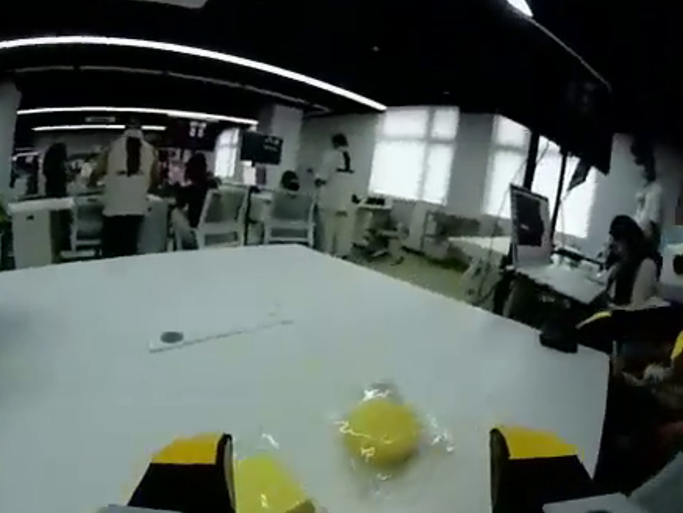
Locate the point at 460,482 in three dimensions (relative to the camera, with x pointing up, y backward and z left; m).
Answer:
(-0.227, -0.262, -0.118)

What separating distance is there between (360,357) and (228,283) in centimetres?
41.2

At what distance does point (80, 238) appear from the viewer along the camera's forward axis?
2.230 m

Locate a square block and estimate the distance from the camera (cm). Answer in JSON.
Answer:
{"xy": [266, 501], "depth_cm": 19.2}

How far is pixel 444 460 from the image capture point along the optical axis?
11.69 inches

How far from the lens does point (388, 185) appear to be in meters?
5.679

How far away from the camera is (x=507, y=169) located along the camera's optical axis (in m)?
4.373

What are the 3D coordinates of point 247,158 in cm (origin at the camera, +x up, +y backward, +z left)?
(113.1, -360.5, 108.3)

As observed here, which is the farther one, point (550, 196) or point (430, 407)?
point (550, 196)

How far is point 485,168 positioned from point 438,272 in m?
1.815

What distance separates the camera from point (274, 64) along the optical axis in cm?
394.1

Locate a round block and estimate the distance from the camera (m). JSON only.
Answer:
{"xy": [380, 430], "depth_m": 0.300}

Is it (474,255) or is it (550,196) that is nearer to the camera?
(474,255)

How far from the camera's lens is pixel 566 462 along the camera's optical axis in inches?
2.61

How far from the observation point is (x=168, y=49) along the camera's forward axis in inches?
119.61

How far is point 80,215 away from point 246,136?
2016 millimetres

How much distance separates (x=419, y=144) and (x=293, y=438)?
5587 millimetres

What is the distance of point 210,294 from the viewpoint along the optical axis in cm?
69.3

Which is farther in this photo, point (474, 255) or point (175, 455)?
point (474, 255)
